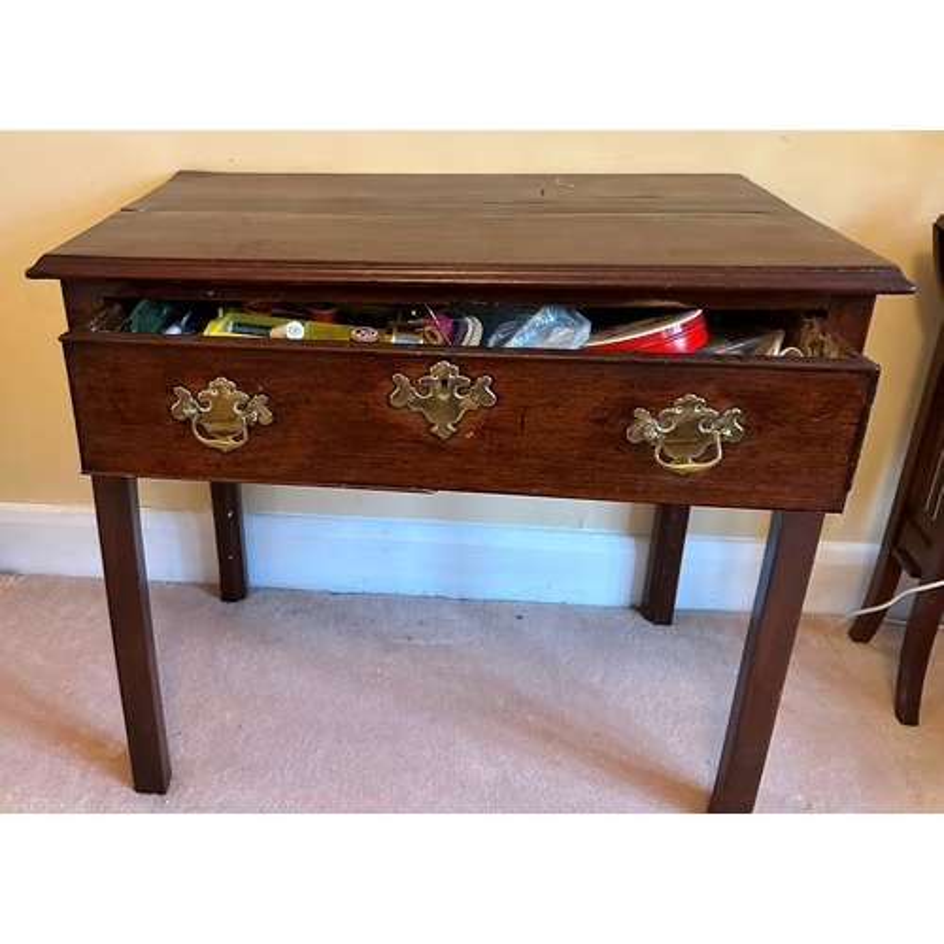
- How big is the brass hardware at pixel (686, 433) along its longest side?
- close to 98 mm
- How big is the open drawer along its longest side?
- close to 676 mm
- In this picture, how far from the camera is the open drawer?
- About 1186 mm from the camera.
